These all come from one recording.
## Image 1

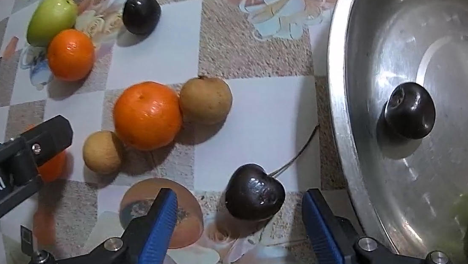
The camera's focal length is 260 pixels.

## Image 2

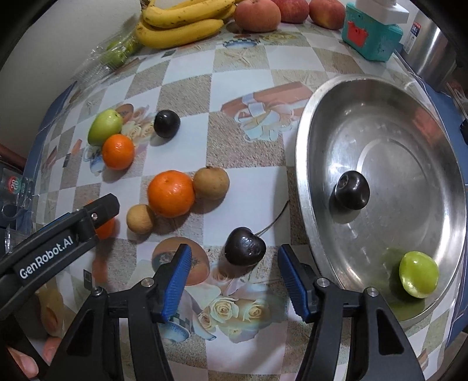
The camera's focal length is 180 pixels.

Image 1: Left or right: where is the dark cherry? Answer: right
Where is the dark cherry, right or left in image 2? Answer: right
